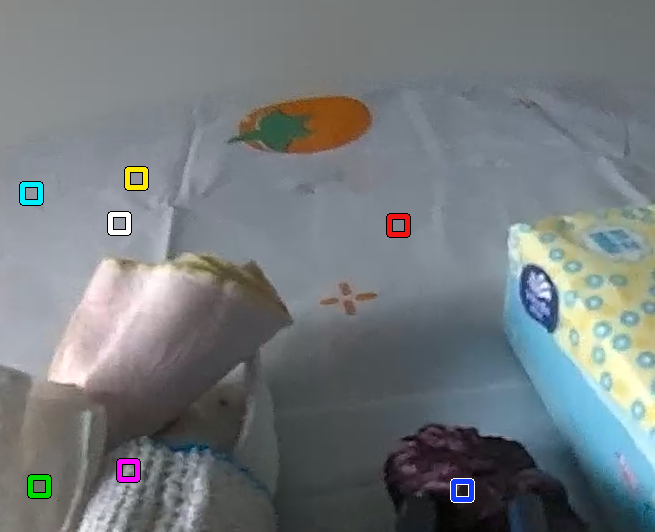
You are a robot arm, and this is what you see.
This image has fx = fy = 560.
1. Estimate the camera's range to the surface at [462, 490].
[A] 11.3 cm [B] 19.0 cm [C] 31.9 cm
A
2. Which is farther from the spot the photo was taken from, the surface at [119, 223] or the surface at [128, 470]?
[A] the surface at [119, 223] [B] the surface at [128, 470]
A
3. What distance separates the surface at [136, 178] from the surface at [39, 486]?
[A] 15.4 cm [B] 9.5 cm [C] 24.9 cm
C
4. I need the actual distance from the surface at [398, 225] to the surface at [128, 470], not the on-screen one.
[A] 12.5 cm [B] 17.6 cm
B
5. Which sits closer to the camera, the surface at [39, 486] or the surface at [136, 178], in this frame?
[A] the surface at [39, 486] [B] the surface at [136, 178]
A
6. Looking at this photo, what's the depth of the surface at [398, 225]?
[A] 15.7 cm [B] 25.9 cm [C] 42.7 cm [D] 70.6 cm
B
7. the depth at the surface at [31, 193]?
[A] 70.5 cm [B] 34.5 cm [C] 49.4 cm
B
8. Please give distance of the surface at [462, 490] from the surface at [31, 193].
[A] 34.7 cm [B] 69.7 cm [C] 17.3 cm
A
